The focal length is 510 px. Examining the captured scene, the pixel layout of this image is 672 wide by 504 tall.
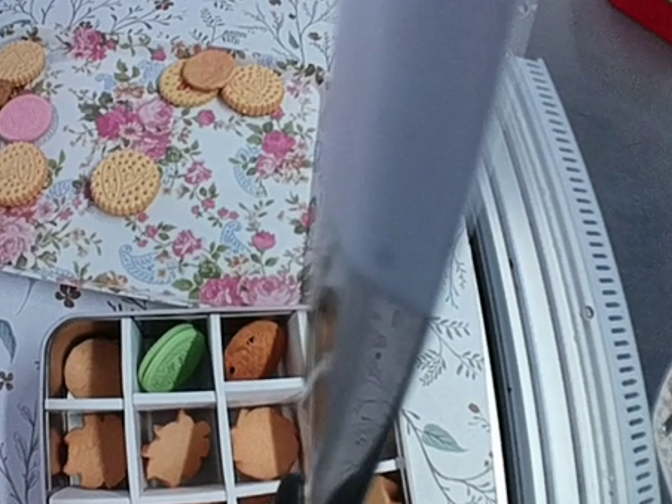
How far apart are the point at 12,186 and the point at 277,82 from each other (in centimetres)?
21.0

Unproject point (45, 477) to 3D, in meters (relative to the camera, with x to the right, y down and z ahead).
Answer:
(-0.136, 0.108, 0.196)

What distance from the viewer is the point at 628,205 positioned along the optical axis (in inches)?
17.19

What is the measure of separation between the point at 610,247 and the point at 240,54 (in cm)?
36.0

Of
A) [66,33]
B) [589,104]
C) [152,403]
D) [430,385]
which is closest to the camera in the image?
[152,403]

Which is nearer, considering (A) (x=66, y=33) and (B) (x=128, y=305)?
(B) (x=128, y=305)

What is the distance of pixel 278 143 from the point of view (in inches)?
14.32

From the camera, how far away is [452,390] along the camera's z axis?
321mm

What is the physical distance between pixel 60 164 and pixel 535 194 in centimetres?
37.6

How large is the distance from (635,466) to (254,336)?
1.016 feet

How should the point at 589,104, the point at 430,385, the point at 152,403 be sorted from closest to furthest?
the point at 152,403
the point at 430,385
the point at 589,104

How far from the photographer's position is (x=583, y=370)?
0.350 metres

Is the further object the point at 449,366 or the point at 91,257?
the point at 449,366

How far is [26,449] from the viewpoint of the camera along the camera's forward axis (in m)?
0.241

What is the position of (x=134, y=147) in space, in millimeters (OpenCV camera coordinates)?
(-141, -73, 332)

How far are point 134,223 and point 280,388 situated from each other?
0.149 m

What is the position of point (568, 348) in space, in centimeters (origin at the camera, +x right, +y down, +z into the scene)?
(17.8, 7.4, 35.6)

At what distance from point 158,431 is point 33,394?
3.64 inches

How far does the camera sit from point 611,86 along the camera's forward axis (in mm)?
517

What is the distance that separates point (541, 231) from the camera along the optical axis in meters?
0.395

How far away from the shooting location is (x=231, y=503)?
0.709 ft

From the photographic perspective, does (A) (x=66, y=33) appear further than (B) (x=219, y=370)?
Yes

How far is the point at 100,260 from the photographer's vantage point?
295 mm
